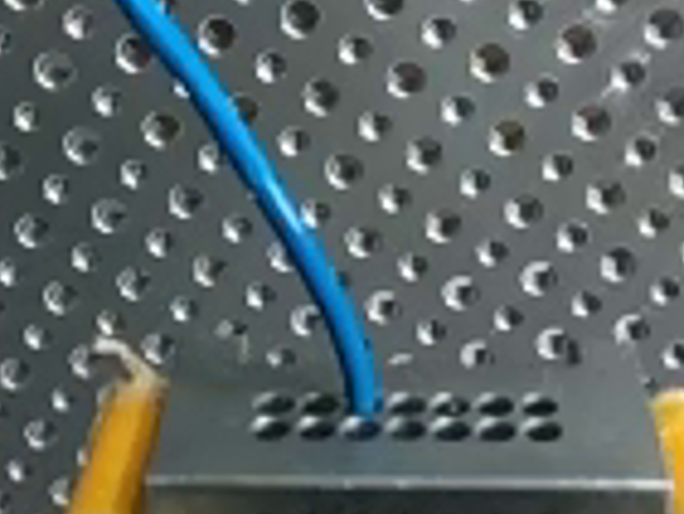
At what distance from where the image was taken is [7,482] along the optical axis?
1.342 feet

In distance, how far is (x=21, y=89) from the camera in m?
0.346

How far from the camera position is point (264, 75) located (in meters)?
0.342

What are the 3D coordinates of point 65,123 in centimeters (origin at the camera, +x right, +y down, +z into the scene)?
(-6.6, -3.2, 35.0)

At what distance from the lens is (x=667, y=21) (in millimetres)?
331

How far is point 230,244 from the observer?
36.4 cm

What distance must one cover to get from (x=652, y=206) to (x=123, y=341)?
0.140 metres

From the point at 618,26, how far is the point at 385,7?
0.175 feet

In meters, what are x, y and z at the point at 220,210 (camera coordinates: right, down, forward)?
(-0.030, -0.011, 0.360)

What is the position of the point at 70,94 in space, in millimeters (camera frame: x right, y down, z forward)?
(-64, -38, 346)

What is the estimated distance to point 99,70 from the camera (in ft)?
1.124

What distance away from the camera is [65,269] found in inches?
14.63

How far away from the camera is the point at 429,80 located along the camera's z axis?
338 millimetres

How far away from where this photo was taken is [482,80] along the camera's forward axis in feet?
1.106
